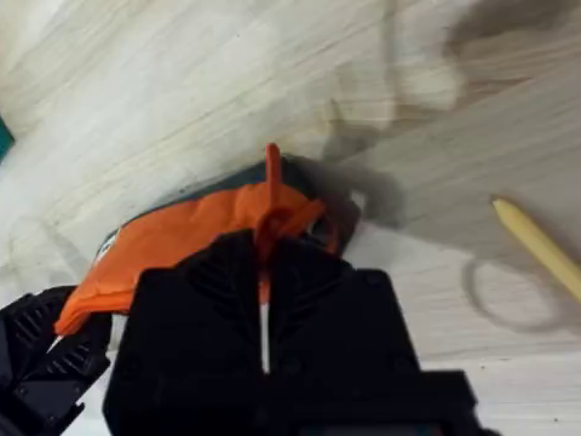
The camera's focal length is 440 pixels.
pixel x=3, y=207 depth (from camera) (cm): 46.5
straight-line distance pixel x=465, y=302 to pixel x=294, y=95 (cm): 15.0
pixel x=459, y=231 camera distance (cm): 23.9
